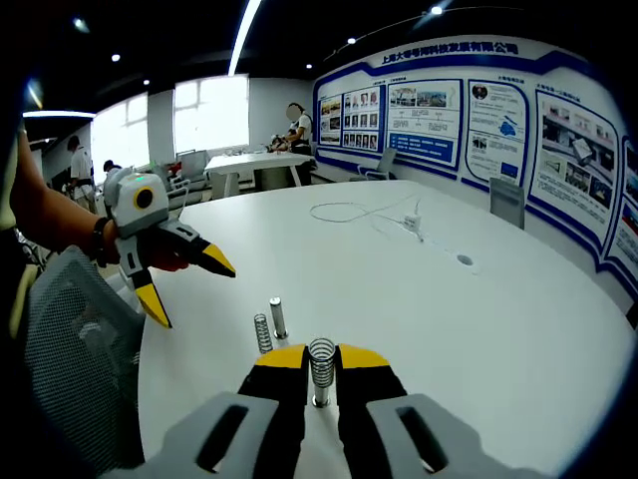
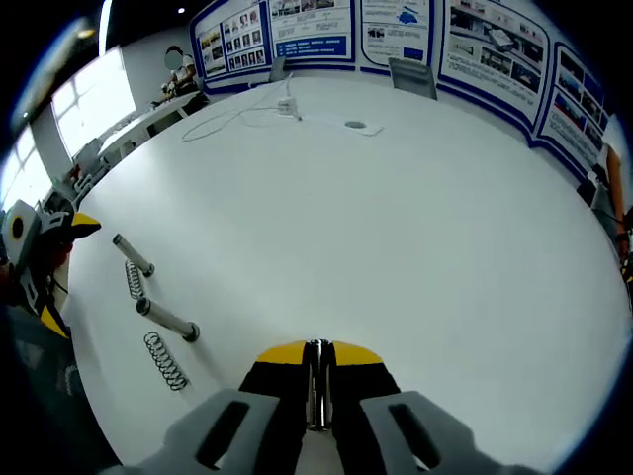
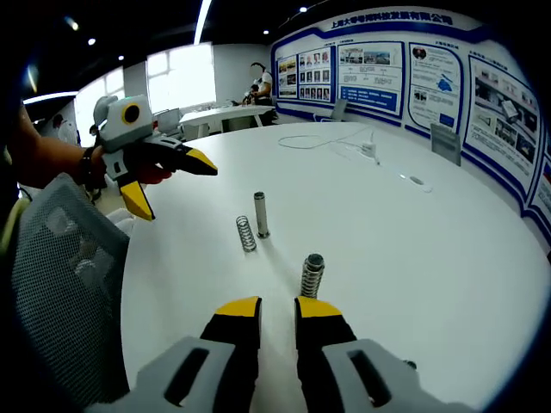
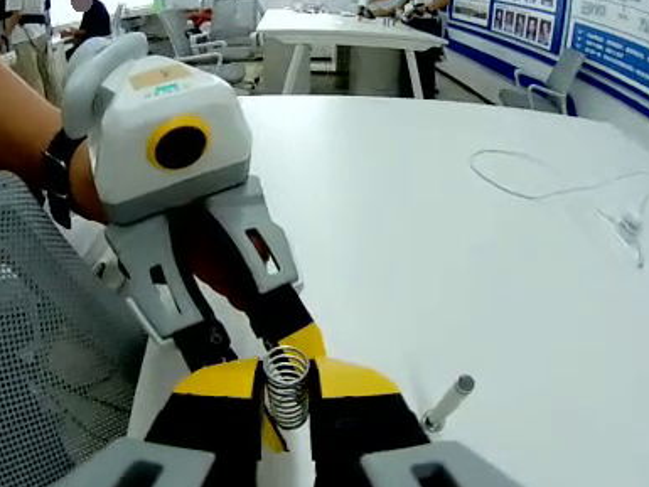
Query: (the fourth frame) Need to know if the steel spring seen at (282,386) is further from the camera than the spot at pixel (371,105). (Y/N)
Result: N
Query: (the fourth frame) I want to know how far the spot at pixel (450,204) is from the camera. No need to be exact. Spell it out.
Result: forty-two centimetres
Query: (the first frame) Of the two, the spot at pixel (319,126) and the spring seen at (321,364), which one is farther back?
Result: the spot at pixel (319,126)
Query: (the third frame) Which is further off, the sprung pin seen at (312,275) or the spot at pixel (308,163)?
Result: the spot at pixel (308,163)
